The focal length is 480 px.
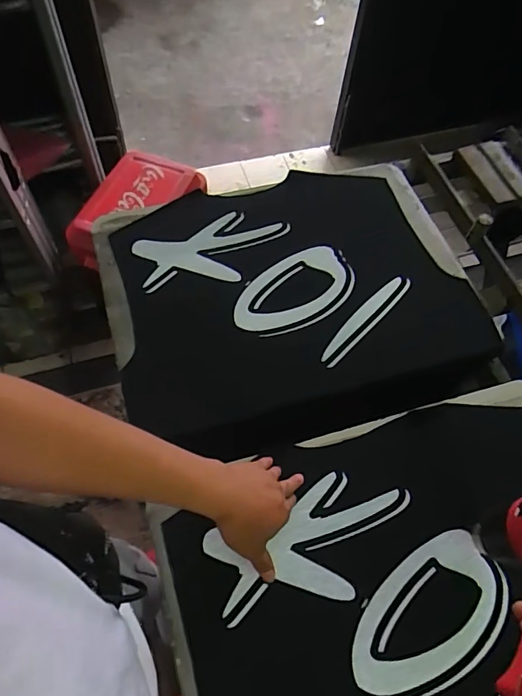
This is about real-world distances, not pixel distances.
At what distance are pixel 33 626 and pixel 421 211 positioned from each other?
79.9 centimetres

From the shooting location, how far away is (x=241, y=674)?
0.51 meters

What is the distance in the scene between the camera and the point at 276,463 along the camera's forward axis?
23.89 inches

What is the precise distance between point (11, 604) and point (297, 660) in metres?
0.37

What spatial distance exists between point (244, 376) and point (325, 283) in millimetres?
200

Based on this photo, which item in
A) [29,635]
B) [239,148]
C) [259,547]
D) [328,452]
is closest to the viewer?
[29,635]

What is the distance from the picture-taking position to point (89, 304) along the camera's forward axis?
5.429 ft

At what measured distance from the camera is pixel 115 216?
79.3cm

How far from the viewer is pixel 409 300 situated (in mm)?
740

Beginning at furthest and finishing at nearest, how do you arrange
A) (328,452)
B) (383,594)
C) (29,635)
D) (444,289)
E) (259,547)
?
(444,289) > (328,452) > (383,594) > (259,547) > (29,635)

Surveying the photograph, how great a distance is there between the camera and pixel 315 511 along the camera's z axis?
584mm

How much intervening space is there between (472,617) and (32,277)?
1435 millimetres

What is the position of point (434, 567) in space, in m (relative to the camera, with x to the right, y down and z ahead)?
(0.203, 0.256, 0.559)

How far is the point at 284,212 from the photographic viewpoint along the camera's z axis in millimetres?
798

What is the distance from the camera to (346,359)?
0.69 meters

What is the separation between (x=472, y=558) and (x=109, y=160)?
1.69 meters

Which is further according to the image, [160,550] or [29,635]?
[160,550]

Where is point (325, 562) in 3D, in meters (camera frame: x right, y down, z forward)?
(0.075, 0.249, 0.559)

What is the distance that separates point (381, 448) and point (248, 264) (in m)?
0.34

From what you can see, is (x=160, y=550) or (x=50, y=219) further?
(x=50, y=219)

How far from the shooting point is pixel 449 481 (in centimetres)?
60.3

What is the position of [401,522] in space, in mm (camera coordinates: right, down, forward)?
(171, 212, 582)

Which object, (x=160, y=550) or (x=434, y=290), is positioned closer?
(x=160, y=550)
